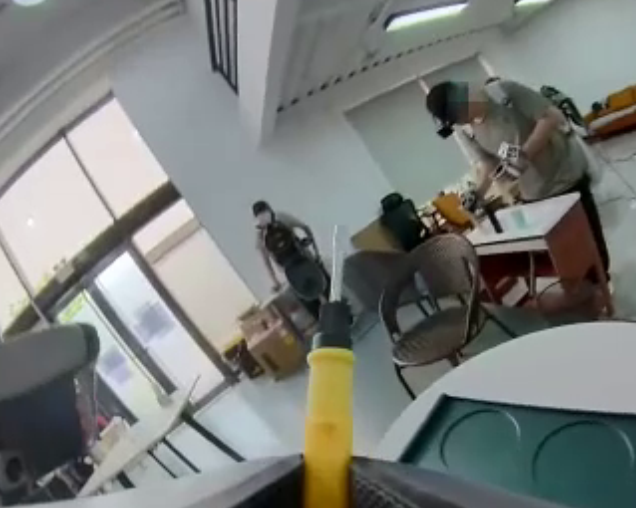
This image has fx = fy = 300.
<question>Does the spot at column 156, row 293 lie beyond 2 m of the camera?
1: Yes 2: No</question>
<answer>1</answer>
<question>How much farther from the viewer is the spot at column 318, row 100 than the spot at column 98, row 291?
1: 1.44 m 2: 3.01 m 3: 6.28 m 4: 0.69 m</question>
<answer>4</answer>
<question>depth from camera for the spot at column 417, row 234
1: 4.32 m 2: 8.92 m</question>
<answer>1</answer>
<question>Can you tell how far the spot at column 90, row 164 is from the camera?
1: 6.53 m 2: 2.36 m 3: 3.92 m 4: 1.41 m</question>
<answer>3</answer>
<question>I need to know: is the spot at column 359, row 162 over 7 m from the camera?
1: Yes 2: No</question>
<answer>2</answer>
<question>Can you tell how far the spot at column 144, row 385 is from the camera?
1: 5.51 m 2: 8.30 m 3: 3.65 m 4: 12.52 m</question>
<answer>3</answer>
